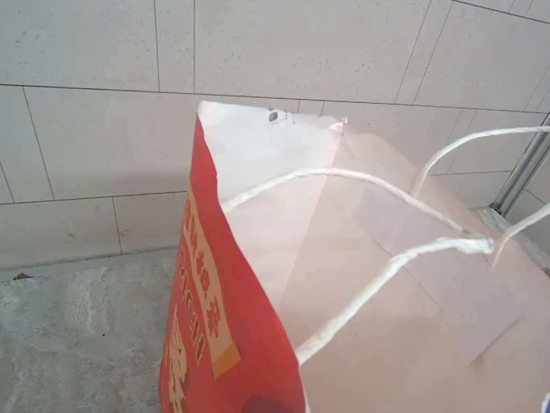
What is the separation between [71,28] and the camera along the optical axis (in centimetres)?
36.9

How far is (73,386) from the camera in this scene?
34.4 centimetres

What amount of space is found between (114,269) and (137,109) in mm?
186

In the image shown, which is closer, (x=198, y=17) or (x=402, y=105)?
(x=198, y=17)

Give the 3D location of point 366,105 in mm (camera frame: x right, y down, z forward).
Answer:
(138, -136, 531)

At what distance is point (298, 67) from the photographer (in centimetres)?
46.4

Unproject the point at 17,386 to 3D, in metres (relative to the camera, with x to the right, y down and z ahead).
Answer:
(-0.240, 0.159, 0.340)

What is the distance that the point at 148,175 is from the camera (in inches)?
18.62

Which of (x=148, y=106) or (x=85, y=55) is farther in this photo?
(x=148, y=106)

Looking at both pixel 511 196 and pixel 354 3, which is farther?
pixel 511 196

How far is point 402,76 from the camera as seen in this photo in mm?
524

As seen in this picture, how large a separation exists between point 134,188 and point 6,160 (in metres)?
0.125

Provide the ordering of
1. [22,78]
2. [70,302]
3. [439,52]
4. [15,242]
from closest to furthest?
[22,78], [70,302], [15,242], [439,52]

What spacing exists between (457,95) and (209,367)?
60.3 cm

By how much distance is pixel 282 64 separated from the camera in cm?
45.4

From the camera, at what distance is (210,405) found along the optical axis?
0.140m

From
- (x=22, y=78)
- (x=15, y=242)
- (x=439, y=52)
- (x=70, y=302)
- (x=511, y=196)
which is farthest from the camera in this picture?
(x=511, y=196)

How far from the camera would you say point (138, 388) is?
34.9cm

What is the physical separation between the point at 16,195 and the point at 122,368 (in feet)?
0.731

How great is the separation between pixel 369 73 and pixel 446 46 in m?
0.130

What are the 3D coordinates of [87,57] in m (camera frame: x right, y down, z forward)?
(-0.181, -0.133, 0.385)

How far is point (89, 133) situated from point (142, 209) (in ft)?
0.360

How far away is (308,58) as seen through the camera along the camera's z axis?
0.461m
